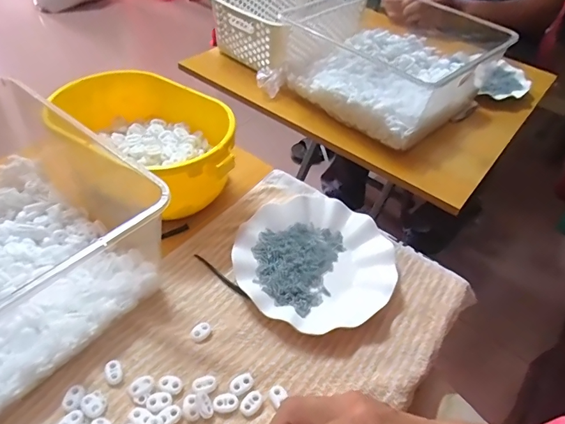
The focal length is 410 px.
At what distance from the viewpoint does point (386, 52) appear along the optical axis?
796mm

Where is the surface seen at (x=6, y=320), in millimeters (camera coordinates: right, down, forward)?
(-254, 99, 373)

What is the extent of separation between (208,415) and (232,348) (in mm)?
67

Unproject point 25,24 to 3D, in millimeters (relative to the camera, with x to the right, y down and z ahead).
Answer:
(-1396, -1017, 2205)

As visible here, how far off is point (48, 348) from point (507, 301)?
1378 mm

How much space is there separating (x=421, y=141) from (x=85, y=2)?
2.323 m

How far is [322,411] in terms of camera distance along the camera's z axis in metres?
0.289

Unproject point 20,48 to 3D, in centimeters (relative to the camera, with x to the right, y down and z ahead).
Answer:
(-144.5, -90.4, 224.3)

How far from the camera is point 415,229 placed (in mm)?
1328

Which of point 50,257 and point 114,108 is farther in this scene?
point 114,108

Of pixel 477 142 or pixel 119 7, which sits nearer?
pixel 477 142

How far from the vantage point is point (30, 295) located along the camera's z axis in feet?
1.295

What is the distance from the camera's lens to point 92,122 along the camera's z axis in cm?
57.8

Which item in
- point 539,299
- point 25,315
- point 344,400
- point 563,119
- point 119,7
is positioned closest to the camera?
point 344,400

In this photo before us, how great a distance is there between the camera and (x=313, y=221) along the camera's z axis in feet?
1.702

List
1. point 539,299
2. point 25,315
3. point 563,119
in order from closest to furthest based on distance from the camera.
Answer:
point 25,315 → point 539,299 → point 563,119

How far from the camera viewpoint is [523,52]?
4.239 ft

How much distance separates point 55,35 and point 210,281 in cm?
245.2

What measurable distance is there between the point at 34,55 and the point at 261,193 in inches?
93.08

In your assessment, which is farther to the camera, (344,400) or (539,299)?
(539,299)

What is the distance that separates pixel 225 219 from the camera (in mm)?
534

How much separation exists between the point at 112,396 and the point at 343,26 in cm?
79.7

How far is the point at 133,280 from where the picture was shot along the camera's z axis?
412 millimetres
